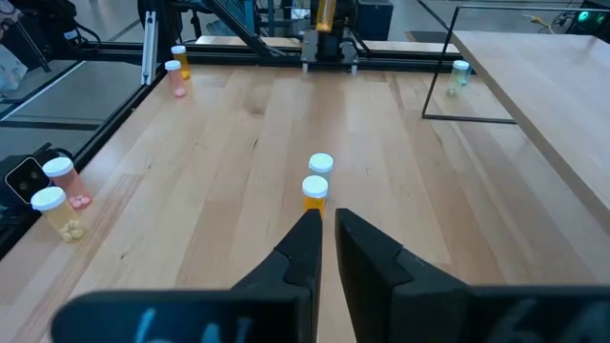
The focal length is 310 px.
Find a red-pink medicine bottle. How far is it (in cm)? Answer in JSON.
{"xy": [172, 65], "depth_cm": 55.0}
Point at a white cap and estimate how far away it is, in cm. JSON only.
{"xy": [50, 196], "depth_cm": 30.0}
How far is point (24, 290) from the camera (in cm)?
28.9
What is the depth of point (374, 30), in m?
2.49
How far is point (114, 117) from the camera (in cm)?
52.3
